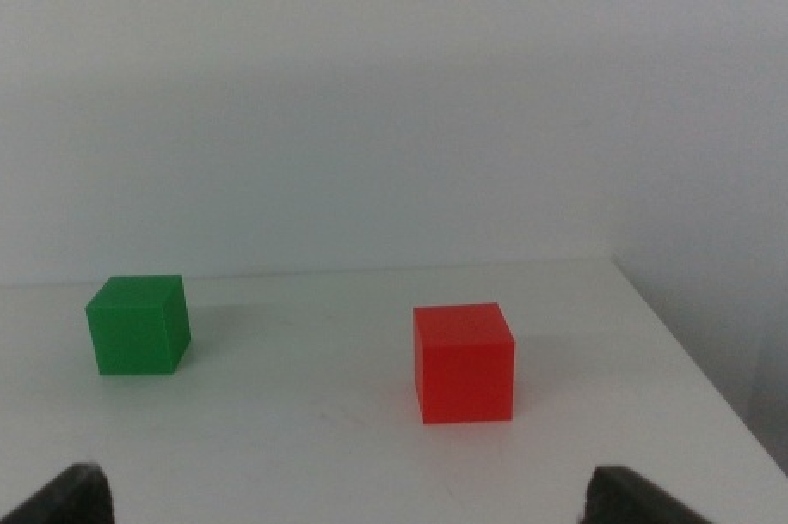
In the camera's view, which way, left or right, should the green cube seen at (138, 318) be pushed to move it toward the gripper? right
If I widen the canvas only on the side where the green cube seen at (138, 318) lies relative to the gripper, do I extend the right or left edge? left
